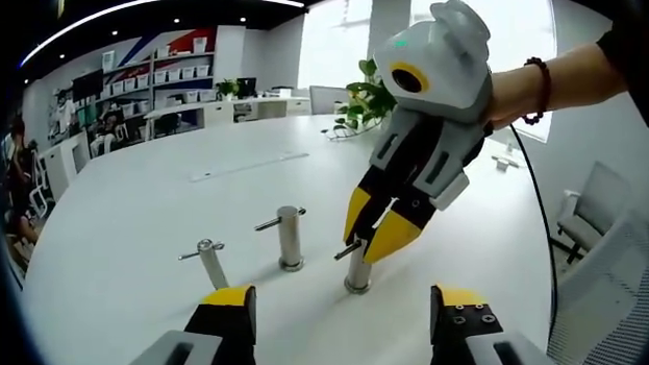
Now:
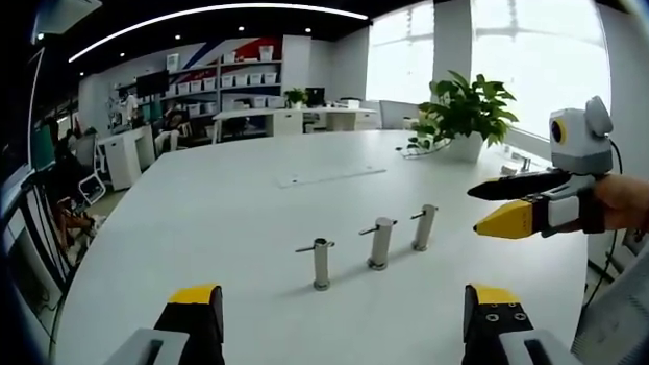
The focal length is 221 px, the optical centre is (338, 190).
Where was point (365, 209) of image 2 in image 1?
[274, 198]
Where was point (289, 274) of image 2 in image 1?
[189, 285]
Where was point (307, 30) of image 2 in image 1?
[242, 20]
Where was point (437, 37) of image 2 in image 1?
[373, 22]
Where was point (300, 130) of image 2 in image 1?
[231, 123]
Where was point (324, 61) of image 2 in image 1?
[258, 50]
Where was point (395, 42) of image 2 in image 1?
[330, 28]
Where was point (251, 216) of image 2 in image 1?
[158, 218]
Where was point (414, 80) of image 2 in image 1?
[347, 66]
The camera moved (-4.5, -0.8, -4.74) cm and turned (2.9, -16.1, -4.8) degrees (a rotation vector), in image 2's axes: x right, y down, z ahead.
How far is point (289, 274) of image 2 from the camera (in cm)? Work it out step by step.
Same point in image 1: (189, 285)
Lens distortion: too large to triangulate
Depth by eye ~ 24.4 cm
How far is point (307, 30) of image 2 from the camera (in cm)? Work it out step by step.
Same point in image 1: (242, 20)
Lens distortion: too large to triangulate
Depth by eye ~ 471.0 cm
